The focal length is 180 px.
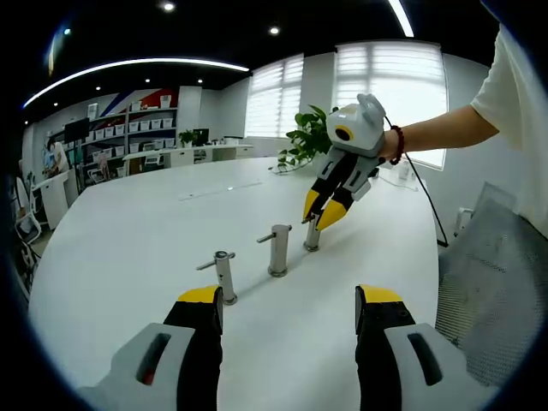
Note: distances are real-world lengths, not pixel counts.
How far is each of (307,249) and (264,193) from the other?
0.968 feet

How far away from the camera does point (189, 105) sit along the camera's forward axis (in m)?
4.137

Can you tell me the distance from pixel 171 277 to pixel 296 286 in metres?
0.160

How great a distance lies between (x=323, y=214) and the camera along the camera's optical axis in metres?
0.243

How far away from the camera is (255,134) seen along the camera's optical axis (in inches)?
156.38

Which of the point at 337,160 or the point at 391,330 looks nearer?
the point at 391,330

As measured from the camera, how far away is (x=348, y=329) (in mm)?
144

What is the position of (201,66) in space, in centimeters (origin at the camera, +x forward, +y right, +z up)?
(336.3, -227.7, 386.0)

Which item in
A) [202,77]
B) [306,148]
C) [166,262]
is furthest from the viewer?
[202,77]

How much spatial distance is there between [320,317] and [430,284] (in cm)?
18.5

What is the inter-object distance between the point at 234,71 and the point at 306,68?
2500 millimetres

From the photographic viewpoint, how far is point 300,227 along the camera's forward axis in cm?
34.7

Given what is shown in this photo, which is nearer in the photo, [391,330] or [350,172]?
[391,330]

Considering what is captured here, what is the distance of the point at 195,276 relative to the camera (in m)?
0.196

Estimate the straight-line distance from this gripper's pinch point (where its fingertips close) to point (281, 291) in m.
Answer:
0.088

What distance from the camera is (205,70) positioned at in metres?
3.641

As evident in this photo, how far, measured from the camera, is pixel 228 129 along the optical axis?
186.64 inches

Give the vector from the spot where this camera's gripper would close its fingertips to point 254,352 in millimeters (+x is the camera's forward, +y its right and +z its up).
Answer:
(3, -30, -66)

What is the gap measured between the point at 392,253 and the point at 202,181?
63.9 centimetres

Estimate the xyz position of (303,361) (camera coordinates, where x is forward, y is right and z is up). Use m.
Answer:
(0.112, 0.015, -0.130)

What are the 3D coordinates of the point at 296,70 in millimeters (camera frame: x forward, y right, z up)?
(2778, 216, 2697)

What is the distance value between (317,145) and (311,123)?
139mm

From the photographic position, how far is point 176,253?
0.764 ft

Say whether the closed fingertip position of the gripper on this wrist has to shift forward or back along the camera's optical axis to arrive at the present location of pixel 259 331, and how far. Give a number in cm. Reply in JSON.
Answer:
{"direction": "forward", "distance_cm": 2.5}

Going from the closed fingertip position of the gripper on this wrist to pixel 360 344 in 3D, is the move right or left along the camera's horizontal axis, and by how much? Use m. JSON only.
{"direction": "right", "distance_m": 0.031}

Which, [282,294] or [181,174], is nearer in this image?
[282,294]

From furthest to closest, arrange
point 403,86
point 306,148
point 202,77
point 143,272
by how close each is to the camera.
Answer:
point 202,77
point 403,86
point 306,148
point 143,272
